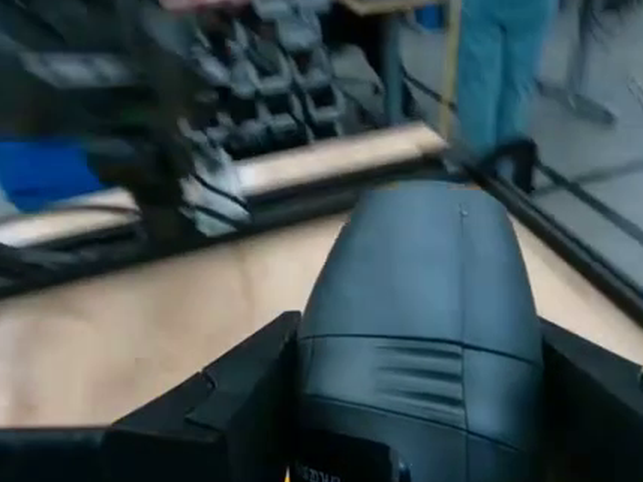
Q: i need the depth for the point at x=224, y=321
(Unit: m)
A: about 0.44 m
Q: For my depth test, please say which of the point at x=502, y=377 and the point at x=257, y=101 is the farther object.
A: the point at x=257, y=101
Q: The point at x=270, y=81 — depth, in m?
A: about 2.10 m
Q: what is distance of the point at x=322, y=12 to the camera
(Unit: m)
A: about 2.01 m
